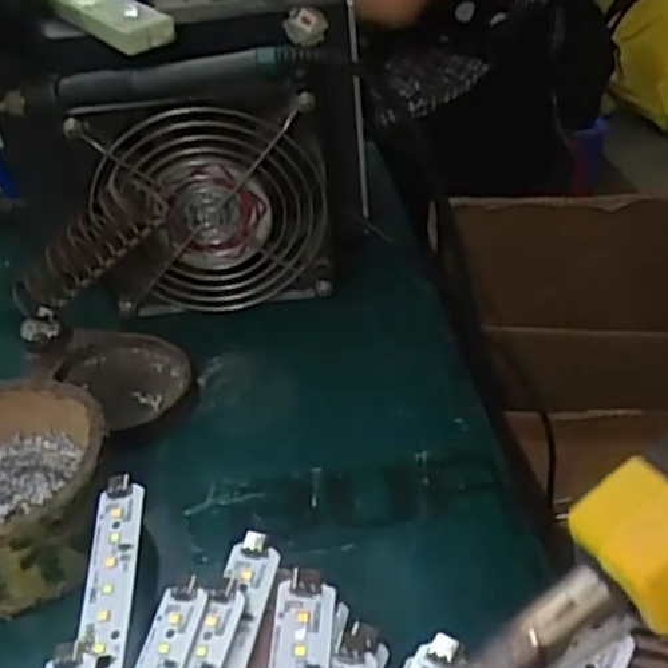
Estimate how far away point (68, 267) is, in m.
0.361
